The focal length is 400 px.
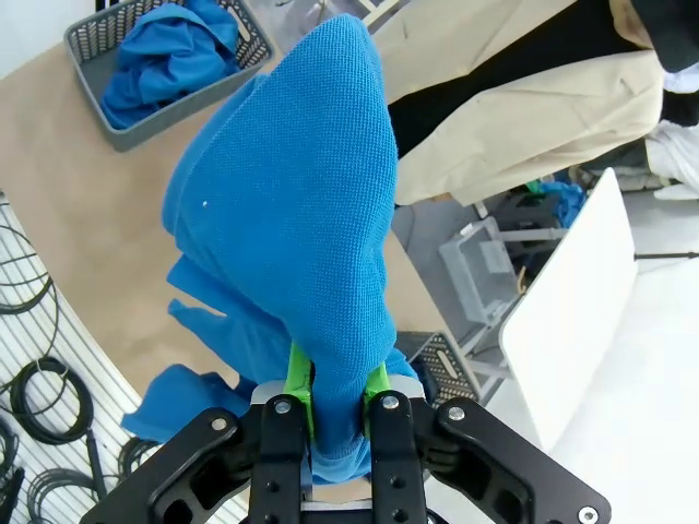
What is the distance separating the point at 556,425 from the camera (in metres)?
1.112

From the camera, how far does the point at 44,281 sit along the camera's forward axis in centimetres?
61.1

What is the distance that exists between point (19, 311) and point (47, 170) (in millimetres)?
295

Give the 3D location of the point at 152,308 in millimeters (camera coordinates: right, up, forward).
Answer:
(-330, -69, 591)

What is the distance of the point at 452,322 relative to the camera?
2078mm

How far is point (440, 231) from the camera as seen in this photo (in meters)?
2.091

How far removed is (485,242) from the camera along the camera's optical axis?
6.902 ft

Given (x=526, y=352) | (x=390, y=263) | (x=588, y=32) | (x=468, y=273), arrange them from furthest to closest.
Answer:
(x=468, y=273), (x=526, y=352), (x=390, y=263), (x=588, y=32)

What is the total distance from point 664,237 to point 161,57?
3226 millimetres

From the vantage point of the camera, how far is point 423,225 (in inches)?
80.04

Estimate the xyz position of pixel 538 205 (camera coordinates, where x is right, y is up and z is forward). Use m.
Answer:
(1.136, 0.371, 2.236)

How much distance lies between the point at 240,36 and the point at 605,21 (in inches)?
23.50

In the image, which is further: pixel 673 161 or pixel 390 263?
pixel 673 161

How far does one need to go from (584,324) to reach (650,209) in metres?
2.349

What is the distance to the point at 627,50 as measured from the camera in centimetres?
43.2

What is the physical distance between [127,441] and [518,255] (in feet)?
7.127

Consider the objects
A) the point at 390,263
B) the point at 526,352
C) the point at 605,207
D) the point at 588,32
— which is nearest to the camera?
the point at 588,32

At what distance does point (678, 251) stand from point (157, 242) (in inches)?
120.72

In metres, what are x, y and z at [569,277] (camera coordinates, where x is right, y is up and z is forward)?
(0.710, -0.039, 1.174)

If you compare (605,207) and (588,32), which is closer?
(588,32)

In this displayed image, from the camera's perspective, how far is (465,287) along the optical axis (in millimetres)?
2040

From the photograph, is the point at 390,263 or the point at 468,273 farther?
the point at 468,273

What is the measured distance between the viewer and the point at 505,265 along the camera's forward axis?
2.047 meters
